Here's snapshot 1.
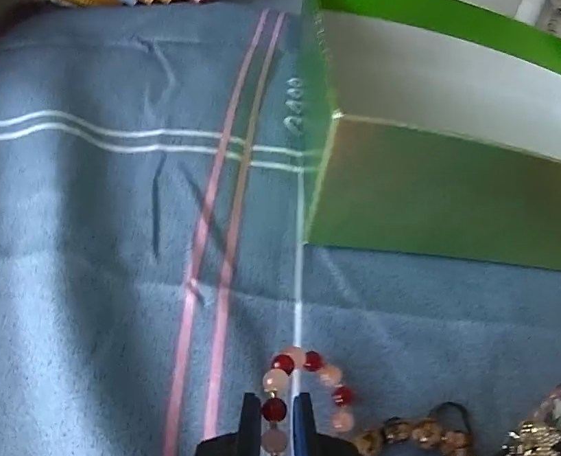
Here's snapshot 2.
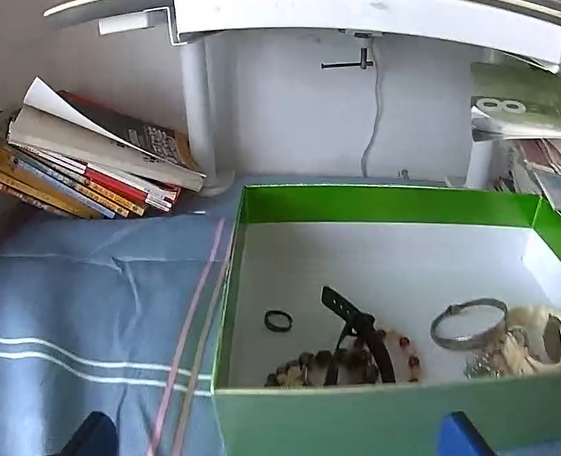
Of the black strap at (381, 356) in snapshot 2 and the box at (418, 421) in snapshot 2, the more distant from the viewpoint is the black strap.
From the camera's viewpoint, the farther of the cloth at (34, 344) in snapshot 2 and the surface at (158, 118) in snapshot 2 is the surface at (158, 118) in snapshot 2.
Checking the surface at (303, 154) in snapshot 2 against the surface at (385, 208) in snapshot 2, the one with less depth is the surface at (385, 208) in snapshot 2.
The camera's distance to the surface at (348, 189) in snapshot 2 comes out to 0.335 m.
